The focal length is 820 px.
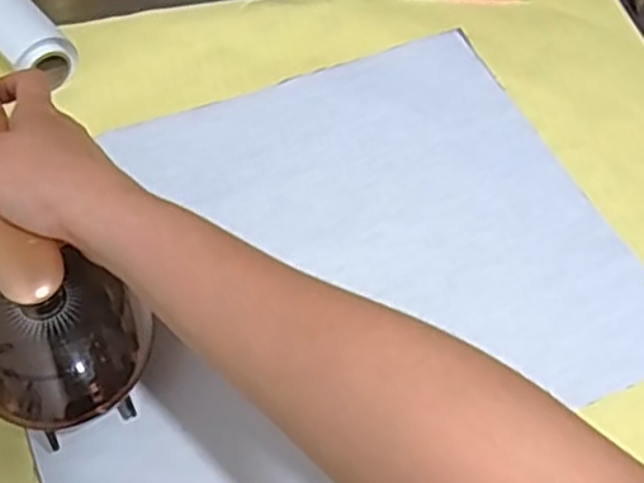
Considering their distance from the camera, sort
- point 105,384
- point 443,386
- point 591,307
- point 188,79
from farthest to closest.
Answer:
point 188,79
point 591,307
point 105,384
point 443,386

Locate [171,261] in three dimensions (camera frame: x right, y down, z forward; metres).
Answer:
(-0.066, 0.009, 0.353)

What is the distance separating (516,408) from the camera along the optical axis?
1.008ft

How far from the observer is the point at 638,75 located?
25.86 inches

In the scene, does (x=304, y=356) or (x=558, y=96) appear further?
(x=558, y=96)

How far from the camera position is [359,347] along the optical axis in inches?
12.70

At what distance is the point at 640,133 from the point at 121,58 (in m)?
0.389

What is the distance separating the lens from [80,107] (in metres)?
0.598

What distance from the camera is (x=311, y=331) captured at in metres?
0.329

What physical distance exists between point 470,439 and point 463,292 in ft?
0.824

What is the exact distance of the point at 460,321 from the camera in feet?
1.761

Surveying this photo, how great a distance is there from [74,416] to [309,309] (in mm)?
179

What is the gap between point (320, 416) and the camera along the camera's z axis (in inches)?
12.84

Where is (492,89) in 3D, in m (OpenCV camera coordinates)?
(0.129, -0.117, 0.640)

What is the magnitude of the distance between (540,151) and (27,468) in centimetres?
41.1

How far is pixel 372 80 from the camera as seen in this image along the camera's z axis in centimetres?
63.9

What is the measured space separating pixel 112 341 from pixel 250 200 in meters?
0.159

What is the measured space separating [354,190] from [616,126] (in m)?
0.200

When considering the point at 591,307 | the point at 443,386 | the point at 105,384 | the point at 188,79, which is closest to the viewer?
the point at 443,386

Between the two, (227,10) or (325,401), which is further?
(227,10)

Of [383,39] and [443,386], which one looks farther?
[383,39]

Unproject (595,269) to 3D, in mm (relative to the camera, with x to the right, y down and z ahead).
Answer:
(176, 17, 559)

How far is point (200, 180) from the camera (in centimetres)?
57.3
